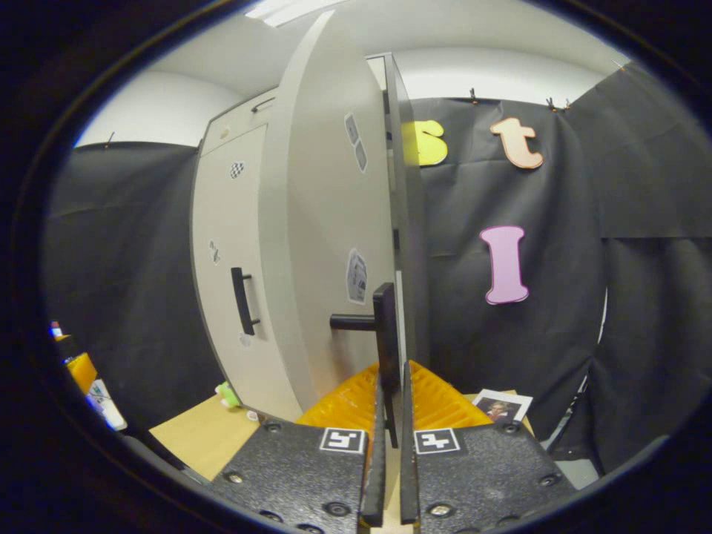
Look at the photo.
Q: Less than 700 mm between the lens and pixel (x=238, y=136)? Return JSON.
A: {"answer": true}
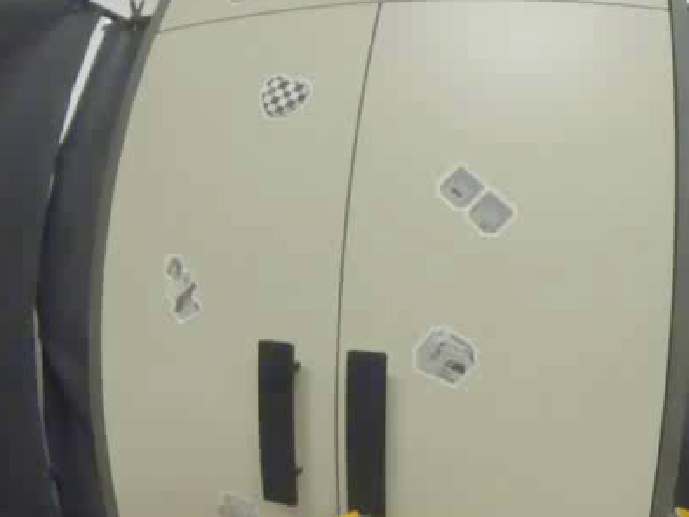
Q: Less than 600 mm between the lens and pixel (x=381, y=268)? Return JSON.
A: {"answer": true}
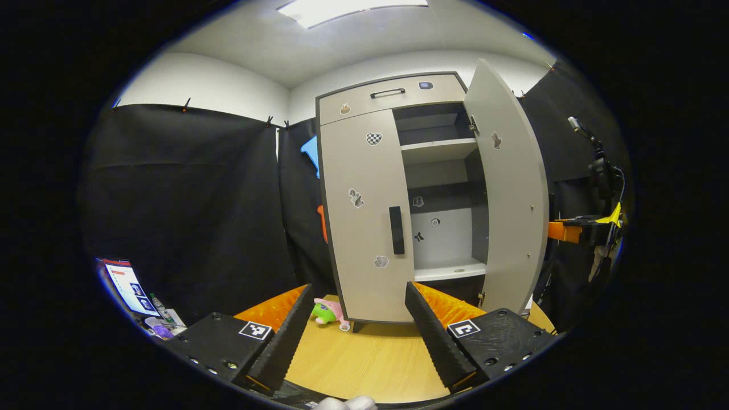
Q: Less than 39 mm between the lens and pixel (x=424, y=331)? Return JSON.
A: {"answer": false}
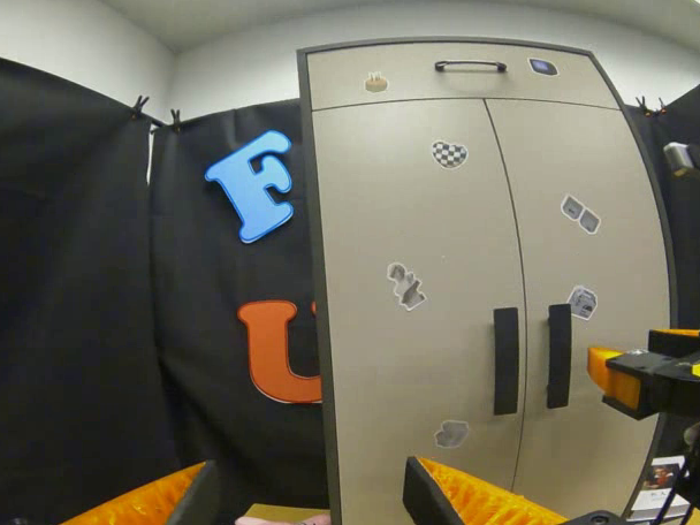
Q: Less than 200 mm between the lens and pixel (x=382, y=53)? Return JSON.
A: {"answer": false}
